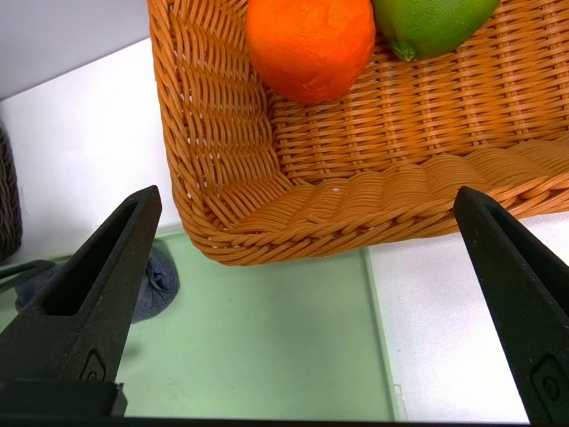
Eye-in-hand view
Q: What's farther from the viewpoint: the green citrus at (430, 24) or pixel (57, 216)?
A: pixel (57, 216)
Q: Guess how far pixel (471, 177) is from the lens.
A: 7.3 inches
Q: If you measured straight from the green citrus at (430, 24) to pixel (517, 351) with a ruler, what would you get?
A: 6.6 inches
Q: What is the distance between the camera and pixel (440, 208)?
A: 6.5 inches
Q: Is pixel (204, 190) in front of pixel (517, 351), as seen from the camera? Reply YES or NO.
A: NO
Q: Which lies at the greater depth: pixel (521, 126) or pixel (176, 243)?
A: pixel (176, 243)
Q: How much is the distance from pixel (176, 243) to pixel (521, 126)?
A: 9.7 inches
